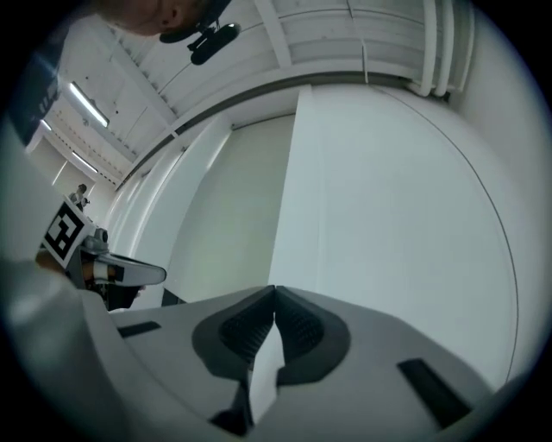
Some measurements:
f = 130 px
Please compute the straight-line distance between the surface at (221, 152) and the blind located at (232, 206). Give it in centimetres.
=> Roughly 67.0 cm.
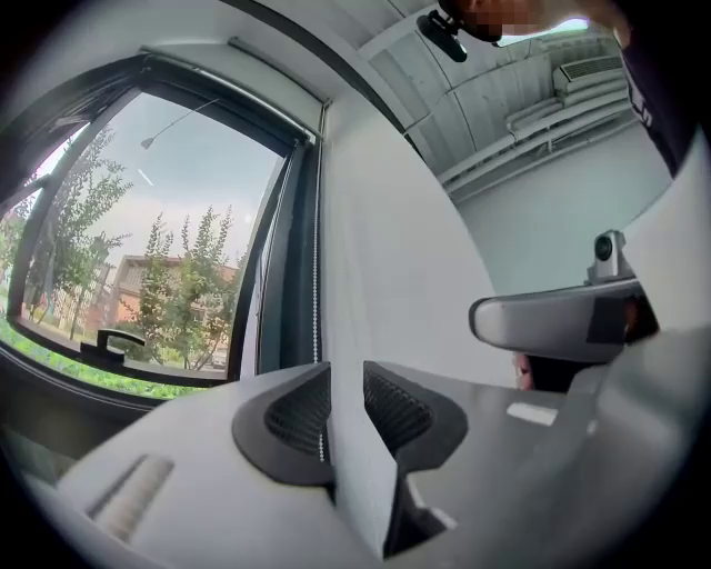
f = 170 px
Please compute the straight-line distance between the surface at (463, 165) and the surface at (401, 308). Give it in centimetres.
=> Roughly 187.7 cm.
